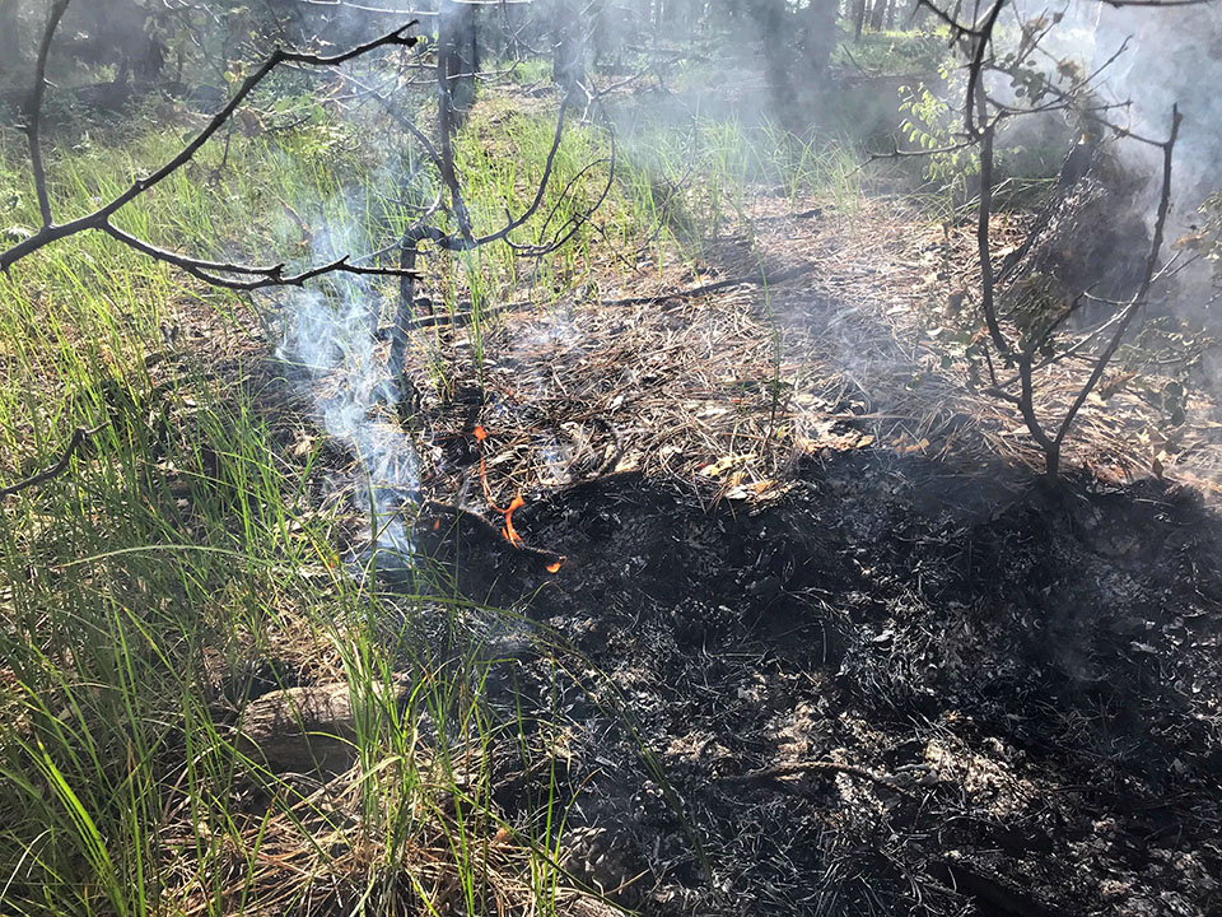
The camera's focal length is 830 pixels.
Prompt: For a two-finger grasp, how wide is the twig @ (819,767)? Give it in m.
Response: 0.01 m

Prompt: How long would the twig @ (819,767) be if I held it up to a ruler?
A: 0.62 m B: 0.07 m C: 0.30 m D: 0.14 m
Response: C

Prompt: Kindly provide the distance between the downed log @ (311,726) and the twig @ (819,767).
A: 1.62 m B: 0.80 m
Response: B

Prompt: Guess how far the downed log is from the lens.
A: 1.33 m B: 2.33 m
Response: A

